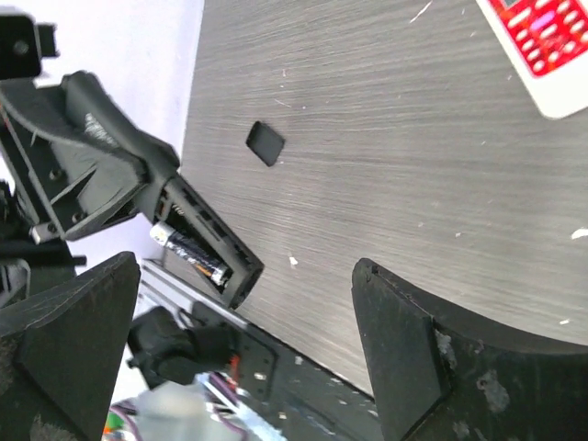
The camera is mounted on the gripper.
If a photographer sorted just the white remote at (558,46) and the black remote at (213,234) into near and far layers, would the black remote at (213,234) go in the background or the foreground?
The foreground.
For the white remote at (558,46) to stay on its side of the gripper but get farther away, must it move right or left in the camera's view?
Right.
If the black remote at (213,234) were put where the white remote at (558,46) is and the white remote at (558,46) where the black remote at (213,234) is, would the white remote at (558,46) be moving away from the camera?
No.
Someone who gets it wrong says the white remote at (558,46) is on which side of the gripper in the camera view, left or right?
Left.
